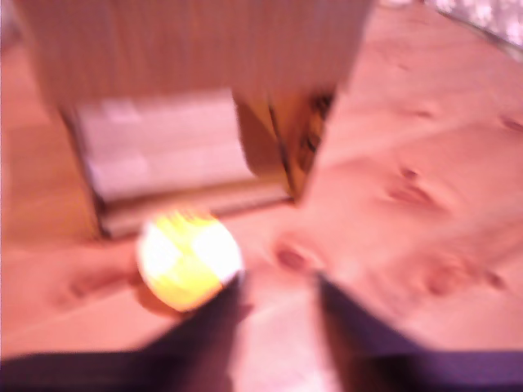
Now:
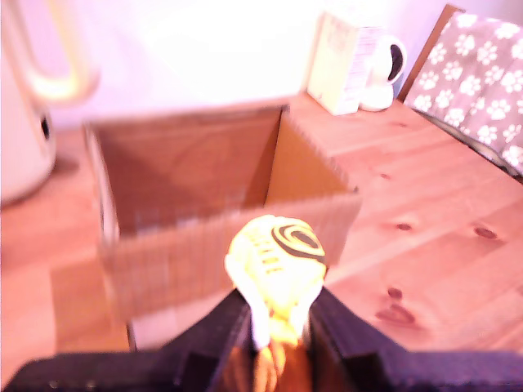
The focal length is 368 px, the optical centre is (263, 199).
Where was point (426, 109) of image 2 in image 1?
[450, 10]
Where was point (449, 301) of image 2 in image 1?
[472, 186]
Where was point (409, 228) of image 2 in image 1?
[429, 115]
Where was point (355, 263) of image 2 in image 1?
[365, 144]
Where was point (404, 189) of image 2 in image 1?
[424, 80]
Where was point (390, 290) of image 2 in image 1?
[405, 172]
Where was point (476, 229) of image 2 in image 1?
[505, 122]
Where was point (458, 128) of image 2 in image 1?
[485, 28]
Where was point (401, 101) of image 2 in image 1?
[422, 2]
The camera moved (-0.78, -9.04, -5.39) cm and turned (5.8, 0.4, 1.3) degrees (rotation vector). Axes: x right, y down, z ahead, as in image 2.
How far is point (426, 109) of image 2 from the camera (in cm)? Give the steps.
Match in image 1: (450, 10)
Lens distortion: small
Without the rotation = (450, 10) rotated by (-5.8, -0.4, -1.3) degrees = (435, 52)
Disparity in y = 52 - 109 = -57 px
Pixels from centre = 52 - 199 = -147 px
Depth = (focal length × move down - pixels from centre × move ahead) / disparity = (368 × (-9.04) - (-147) × (-5.39)) / (-57) = (-3326.72 - 792.33) / (-57) = -4119.05 / (-57) = 72.3 cm
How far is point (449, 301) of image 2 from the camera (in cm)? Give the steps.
Match in image 1: (472, 186)
Lens distortion: small
Without the rotation = (472, 186) rotated by (-5.8, -0.4, -1.3) degrees = (469, 219)
Disparity in y = 219 - 301 = -82 px
Pixels from centre = 219 - 199 = 20 px
Depth = (focal length × move down - pixels from centre × move ahead) / disparity = (368 × (-9.04) - 20 × (-5.39)) / (-82) = (-3326.72 - (-107.8)) / (-82) = -3218.92 / (-82) = 39.3 cm
